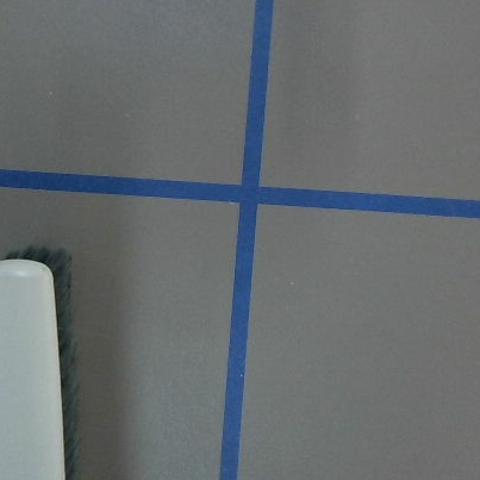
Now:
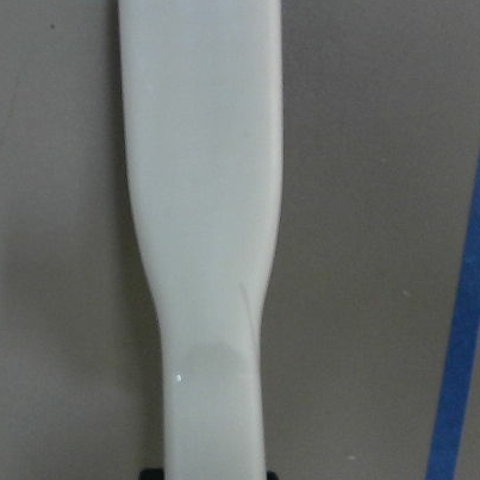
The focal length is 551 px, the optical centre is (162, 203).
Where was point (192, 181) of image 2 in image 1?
[31, 471]
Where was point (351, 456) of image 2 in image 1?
out of view
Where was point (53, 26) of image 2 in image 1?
out of view
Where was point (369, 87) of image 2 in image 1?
[155, 368]
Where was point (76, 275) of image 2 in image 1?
out of view
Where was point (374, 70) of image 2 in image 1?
[157, 358]
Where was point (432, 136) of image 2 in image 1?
[197, 394]
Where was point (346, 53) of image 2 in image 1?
[139, 348]
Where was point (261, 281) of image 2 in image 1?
out of view
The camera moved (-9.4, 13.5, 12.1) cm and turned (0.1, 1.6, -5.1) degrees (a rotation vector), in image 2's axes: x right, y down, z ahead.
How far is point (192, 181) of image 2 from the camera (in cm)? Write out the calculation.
Match in image 1: (31, 471)
Lens distortion: small
Corrected for the turn = (31, 471) rotated by (-0.1, -1.6, 5.1) degrees = (-9, 461)
Shift in y = 461 − 181 = 280 px
Pixels from centre = 461 − 203 = 258 px
Depth = (focal length × move down − pixels from centre × move ahead) ÷ shift = (551 × 13.5 − 258 × 12.1) ÷ 280 = (7438.5 − 3121.8) ÷ 280 = 4316.7 ÷ 280 = 15.4 cm
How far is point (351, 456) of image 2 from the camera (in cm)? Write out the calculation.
Match in image 1: out of view, so can't triangulate
Depth by eye ≈ 19.7 cm
